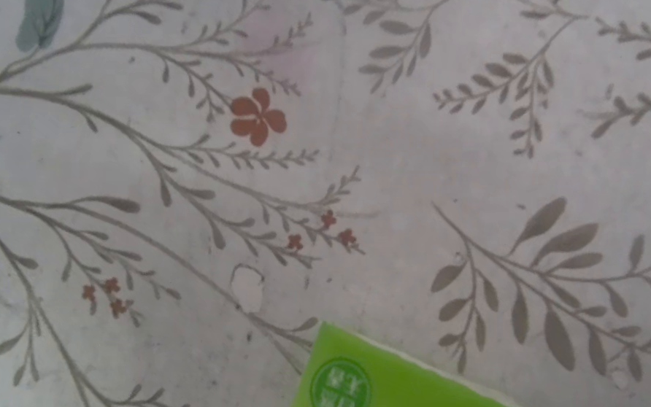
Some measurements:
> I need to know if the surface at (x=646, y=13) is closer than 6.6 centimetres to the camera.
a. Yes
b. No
b
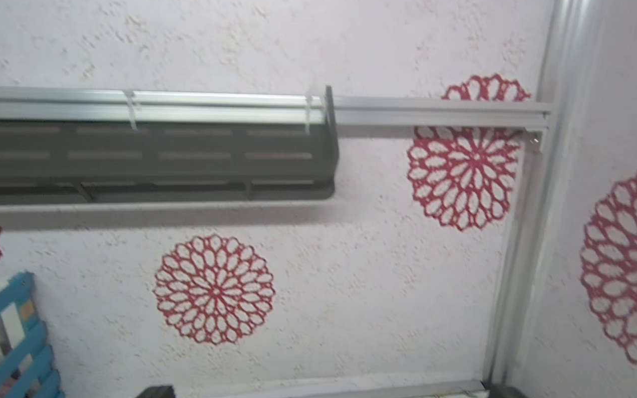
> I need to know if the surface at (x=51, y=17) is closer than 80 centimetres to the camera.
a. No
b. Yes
b
